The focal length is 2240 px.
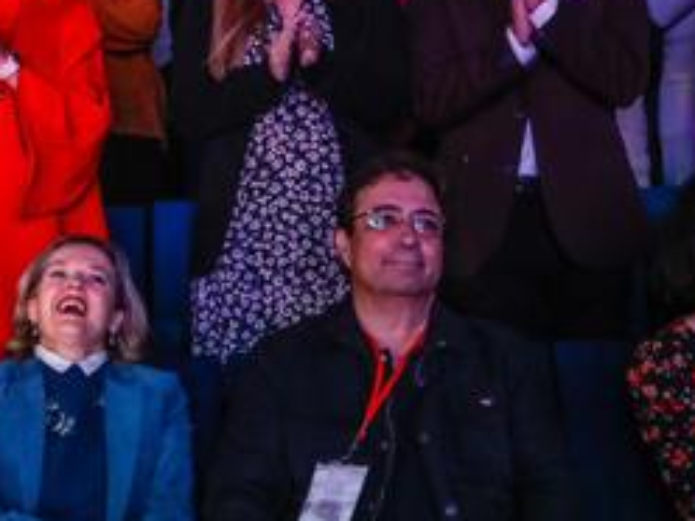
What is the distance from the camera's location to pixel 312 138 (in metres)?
3.87

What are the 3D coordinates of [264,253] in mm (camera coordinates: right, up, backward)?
(-142, 12, -3852)

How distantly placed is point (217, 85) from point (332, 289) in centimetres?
40

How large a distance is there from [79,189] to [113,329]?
1.47 feet

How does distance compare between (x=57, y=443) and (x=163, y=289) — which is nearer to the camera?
(x=57, y=443)

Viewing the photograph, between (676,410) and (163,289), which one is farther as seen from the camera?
(163,289)

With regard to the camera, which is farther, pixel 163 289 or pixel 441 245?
pixel 163 289

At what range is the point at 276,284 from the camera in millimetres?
3852

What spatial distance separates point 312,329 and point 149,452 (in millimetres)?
320

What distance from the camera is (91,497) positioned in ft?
11.5

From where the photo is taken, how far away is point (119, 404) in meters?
3.52

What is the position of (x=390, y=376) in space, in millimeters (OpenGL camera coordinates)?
(67, -180, -3486)

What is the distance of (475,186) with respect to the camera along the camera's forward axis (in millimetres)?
3847

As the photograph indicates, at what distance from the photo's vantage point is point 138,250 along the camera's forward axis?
4.44 m

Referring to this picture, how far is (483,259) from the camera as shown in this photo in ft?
12.6

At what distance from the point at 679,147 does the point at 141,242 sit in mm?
1202

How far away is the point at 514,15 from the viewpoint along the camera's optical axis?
384 centimetres

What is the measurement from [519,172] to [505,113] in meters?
0.11

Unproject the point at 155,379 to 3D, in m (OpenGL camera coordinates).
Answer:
(-0.30, -0.19, -3.56)

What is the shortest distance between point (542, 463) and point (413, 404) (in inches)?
8.6

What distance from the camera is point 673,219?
358 cm
